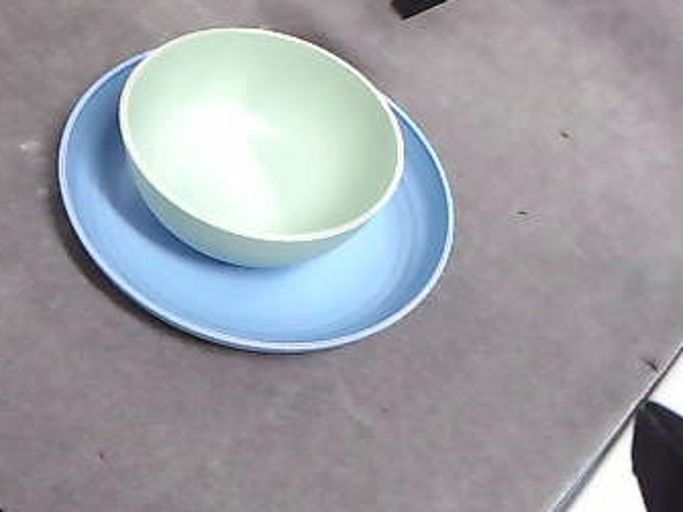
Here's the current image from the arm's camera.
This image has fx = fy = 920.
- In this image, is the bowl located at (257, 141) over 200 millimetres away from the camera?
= yes
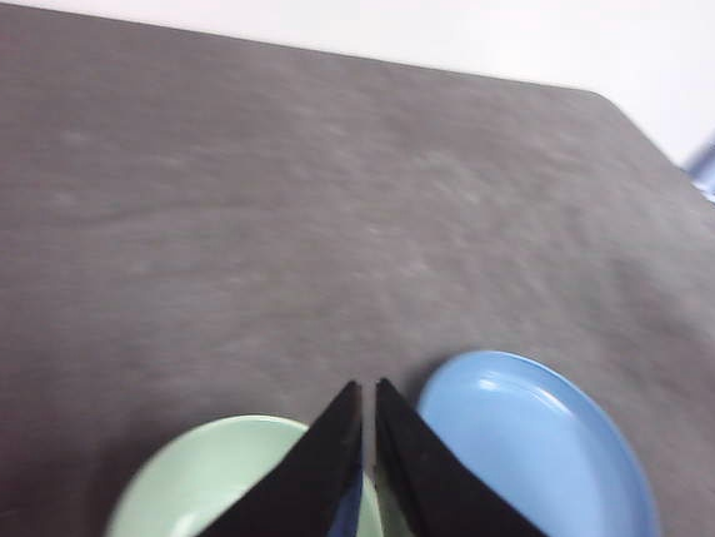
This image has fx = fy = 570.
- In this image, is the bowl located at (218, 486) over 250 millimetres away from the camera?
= yes
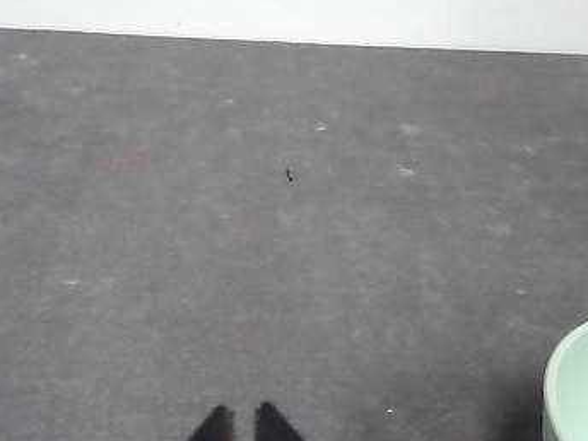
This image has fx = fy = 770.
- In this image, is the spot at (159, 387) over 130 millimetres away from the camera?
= yes
